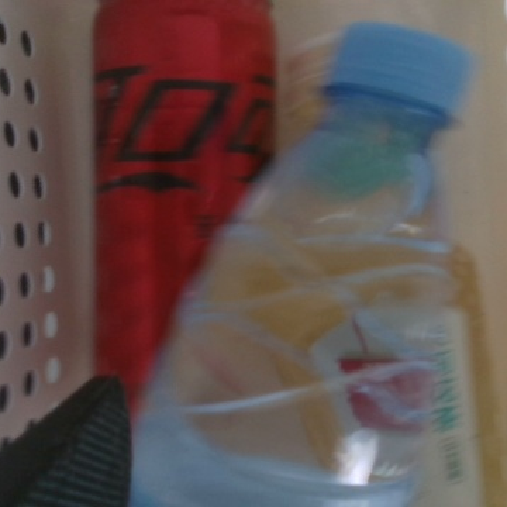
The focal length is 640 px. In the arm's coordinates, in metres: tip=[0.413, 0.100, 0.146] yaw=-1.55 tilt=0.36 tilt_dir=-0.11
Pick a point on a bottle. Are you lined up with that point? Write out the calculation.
Bottle: pixel (282, 423)
Spot straight below the gripper: (312, 366)
Offset right in the picture ≈ -0.008 m
Offset up in the picture ≈ -0.014 m
Picture right, in the arm's axes = (cos(yaw), sin(yaw)) = (cos(-1.55), sin(-1.55)) = (0.021, -1.000)
Picture up, in the arm's axes = (-sin(yaw), cos(yaw)) = (1.000, 0.021)
Move = offset right × picture right + offset up × picture up = -0.008 × (0.021, -1.000) + (-0.014) × (1.000, 0.021) = (-0.014, 0.008) m
Target = tip + move = (0.413, 0.100) + (-0.014, 0.008) = (0.399, 0.108) m
Distance to move = √((-0.014)² + 0.008²) = 0.016 m
Lined up (within 0.02 m)? 0.016 < 0.02, so yes
